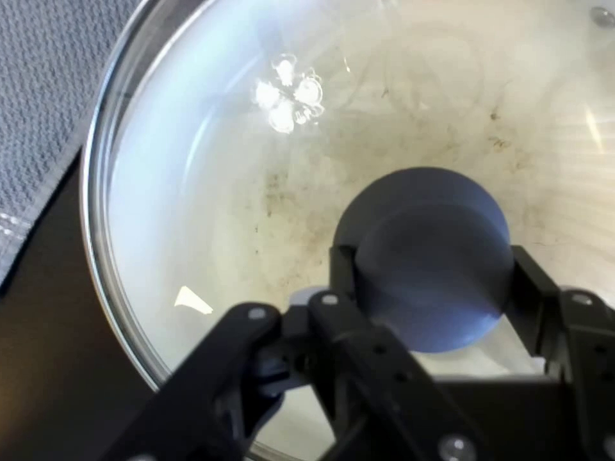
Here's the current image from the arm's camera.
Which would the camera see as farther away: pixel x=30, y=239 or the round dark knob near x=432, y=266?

Pixel x=30, y=239.

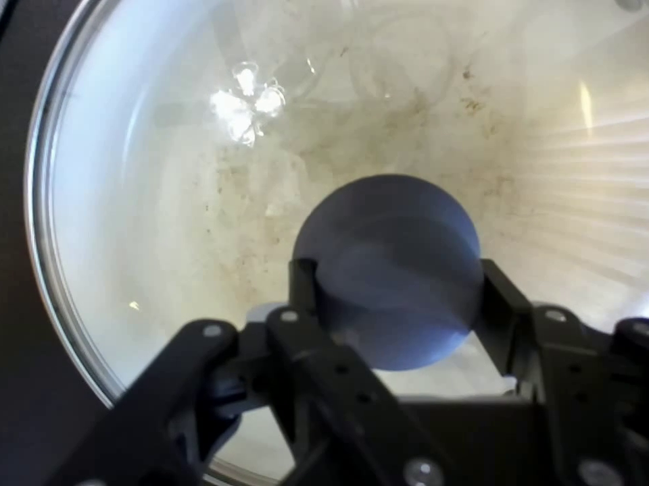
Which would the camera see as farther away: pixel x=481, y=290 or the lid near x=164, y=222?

The lid near x=164, y=222.

